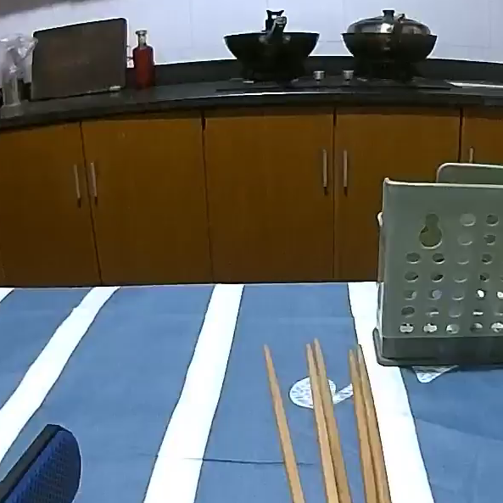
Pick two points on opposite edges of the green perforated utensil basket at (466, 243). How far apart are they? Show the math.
True size ~ 15.6 cm
Edges: (465, 364), (475, 165)
Size in the image = sqrt((475 - 465)**2 + (364 - 165)**2) = 199 px
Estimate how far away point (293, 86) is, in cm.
150.1
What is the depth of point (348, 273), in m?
1.650
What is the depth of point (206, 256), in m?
1.618
